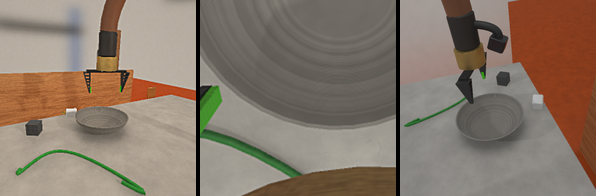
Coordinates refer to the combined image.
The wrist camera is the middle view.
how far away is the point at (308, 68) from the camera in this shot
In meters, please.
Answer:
0.220
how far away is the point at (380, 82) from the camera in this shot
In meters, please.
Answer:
0.209
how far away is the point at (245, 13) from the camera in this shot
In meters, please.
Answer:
0.205
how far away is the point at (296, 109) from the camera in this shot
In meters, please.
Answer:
0.211
